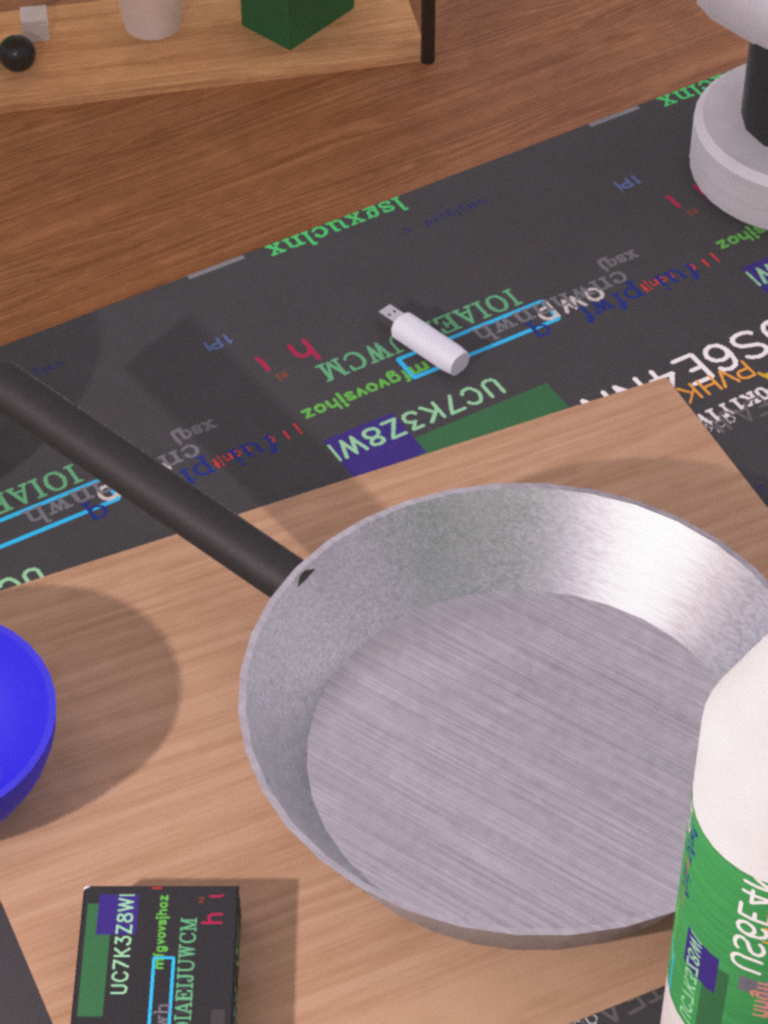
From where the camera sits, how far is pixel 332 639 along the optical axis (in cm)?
111.2

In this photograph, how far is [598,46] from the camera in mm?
2782

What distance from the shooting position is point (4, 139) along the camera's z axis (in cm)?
267.1

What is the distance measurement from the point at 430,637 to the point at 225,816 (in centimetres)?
12.8

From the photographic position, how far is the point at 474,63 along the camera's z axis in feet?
9.059

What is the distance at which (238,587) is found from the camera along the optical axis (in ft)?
3.783

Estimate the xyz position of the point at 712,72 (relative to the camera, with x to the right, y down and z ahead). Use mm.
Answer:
(351, -470, 2749)

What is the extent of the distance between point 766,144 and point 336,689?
402 millimetres

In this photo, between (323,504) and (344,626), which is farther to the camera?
(323,504)

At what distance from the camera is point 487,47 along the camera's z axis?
2781mm

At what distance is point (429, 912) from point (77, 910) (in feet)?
0.495

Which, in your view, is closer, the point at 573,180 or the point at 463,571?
the point at 463,571

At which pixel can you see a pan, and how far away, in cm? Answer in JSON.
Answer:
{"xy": [469, 687], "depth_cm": 110.7}

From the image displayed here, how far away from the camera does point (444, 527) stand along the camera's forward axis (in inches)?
44.62

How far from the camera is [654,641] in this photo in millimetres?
1125

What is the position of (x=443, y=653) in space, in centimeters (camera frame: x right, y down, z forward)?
(2.6, 6.2, 112.0)

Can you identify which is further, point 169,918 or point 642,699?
point 642,699

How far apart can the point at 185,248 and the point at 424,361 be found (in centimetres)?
132.3
